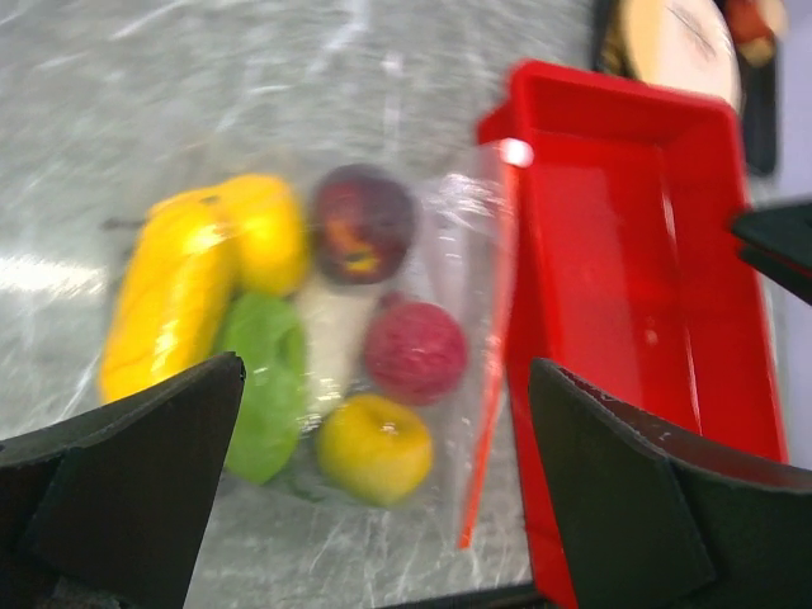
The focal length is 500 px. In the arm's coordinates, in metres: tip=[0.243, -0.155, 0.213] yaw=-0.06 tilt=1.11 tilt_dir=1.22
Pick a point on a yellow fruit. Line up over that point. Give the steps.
Yellow fruit: at (373, 443)
Spot straight below the gripper: (275, 371)
Error right in the picture ≈ 0.064 m
Error up in the picture ≈ -0.040 m
Picture right, in the arm's axes = (cos(yaw), sin(yaw)) = (cos(-0.06), sin(-0.06)) = (0.998, -0.060)
Picture up, in the arm's axes = (-sin(yaw), cos(yaw)) = (0.060, 0.998)
Move = error right × picture right + error up × picture up = 0.064 × (0.998, -0.060) + (-0.040) × (0.060, 0.998) = (0.061, -0.044) m
Target = tip + move = (0.243, -0.155) + (0.061, -0.044) = (0.304, -0.199) m
Length of the move = √(0.061² + (-0.044)²) = 0.075 m
Lined up already (within 0.02 m)? 0.075 ≥ 0.02, so no
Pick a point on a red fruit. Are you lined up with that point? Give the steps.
Red fruit: at (415, 349)
Spot straight below the gripper: (275, 371)
Error right in the picture ≈ 0.083 m
Error up in the picture ≈ 0.015 m
Picture right, in the arm's axes = (cos(yaw), sin(yaw)) = (cos(-0.06), sin(-0.06)) = (0.998, -0.060)
Picture up, in the arm's axes = (-sin(yaw), cos(yaw)) = (0.060, 0.998)
Move = error right × picture right + error up × picture up = 0.083 × (0.998, -0.060) + 0.015 × (0.060, 0.998) = (0.084, 0.010) m
Target = tip + move = (0.243, -0.155) + (0.084, 0.010) = (0.327, -0.145) m
Length of the move = √(0.084² + 0.010²) = 0.085 m
Lined up (within 0.02 m)? 0.085 ≥ 0.02, so no
